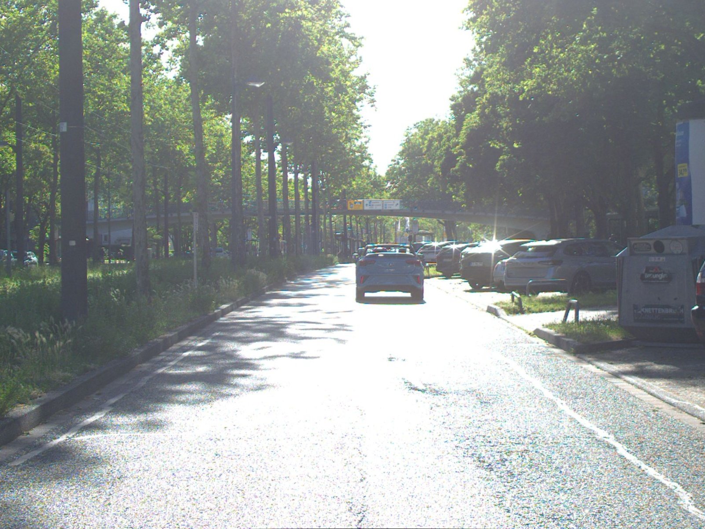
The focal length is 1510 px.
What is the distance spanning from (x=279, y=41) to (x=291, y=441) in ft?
161

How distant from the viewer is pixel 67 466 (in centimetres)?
1043

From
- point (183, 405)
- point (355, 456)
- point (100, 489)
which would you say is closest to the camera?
point (100, 489)

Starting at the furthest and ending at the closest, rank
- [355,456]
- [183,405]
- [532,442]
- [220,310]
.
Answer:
[220,310], [183,405], [532,442], [355,456]

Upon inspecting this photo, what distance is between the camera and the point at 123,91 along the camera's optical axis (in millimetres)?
75416

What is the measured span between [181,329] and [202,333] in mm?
616

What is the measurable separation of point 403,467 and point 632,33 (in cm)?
3635

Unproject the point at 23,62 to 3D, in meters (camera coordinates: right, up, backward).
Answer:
(-13.22, 8.04, -60.64)

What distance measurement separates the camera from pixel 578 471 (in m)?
10.2

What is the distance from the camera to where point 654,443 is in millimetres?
11711

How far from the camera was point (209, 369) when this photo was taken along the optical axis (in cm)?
1820

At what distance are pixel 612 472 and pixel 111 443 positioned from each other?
3.83 m

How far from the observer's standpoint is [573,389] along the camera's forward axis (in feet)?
53.1

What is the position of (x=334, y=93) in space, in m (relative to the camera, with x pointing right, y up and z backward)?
(-0.91, 8.44, -74.89)

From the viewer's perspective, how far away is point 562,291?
36.0m

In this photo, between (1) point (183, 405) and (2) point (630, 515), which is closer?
(2) point (630, 515)

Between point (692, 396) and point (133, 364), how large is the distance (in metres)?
6.24

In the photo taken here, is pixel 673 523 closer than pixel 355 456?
Yes

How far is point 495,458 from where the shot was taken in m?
11.0

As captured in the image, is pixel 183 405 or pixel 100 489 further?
pixel 183 405

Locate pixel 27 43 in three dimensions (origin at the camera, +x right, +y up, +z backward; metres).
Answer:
(-12.90, 8.71, -60.10)

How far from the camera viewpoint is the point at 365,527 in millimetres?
8227

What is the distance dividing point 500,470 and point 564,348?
1193 centimetres
